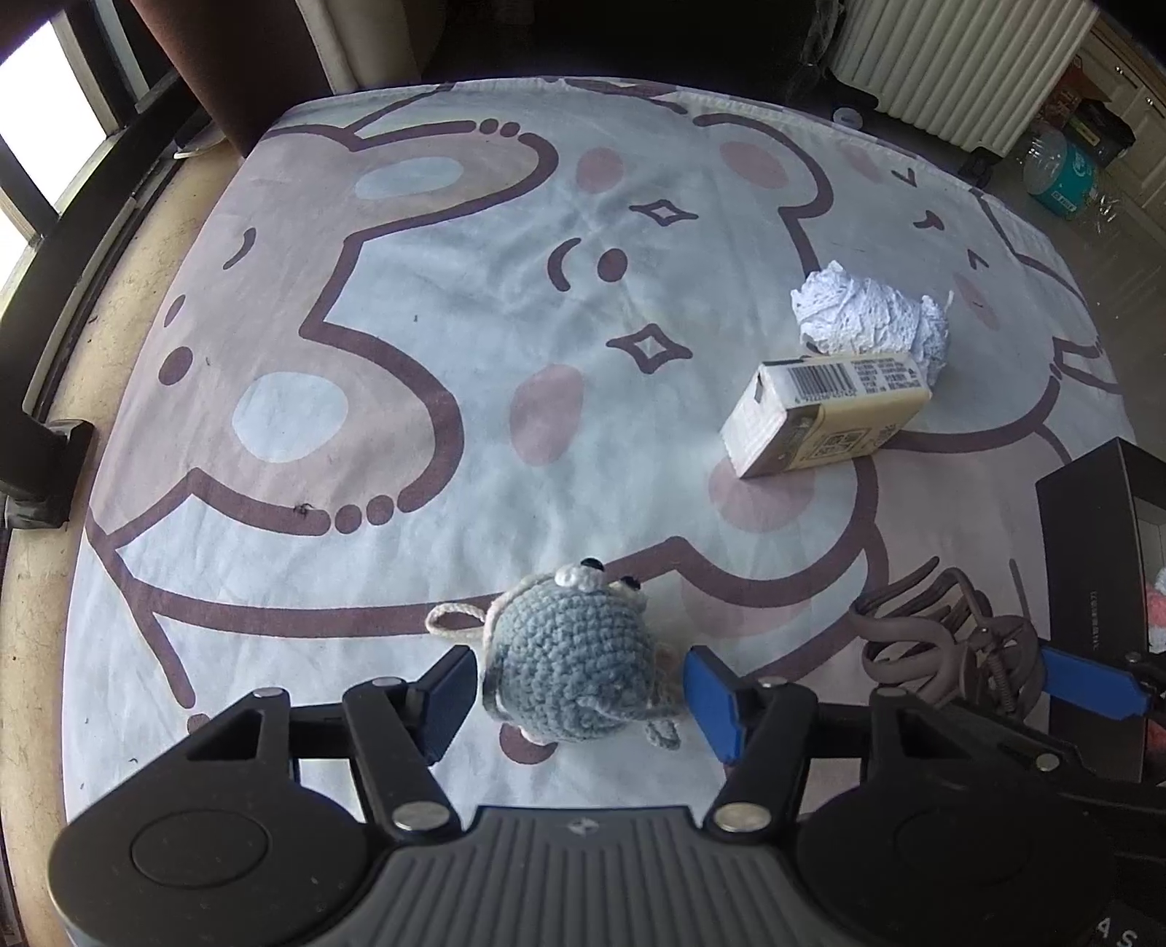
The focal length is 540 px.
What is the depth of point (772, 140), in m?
0.291
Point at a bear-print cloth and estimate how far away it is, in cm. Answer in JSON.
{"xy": [409, 307], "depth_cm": 23.5}
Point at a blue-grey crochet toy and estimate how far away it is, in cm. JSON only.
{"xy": [569, 656], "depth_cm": 13.4}
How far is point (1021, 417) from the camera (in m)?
0.246
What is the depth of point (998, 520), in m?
0.224
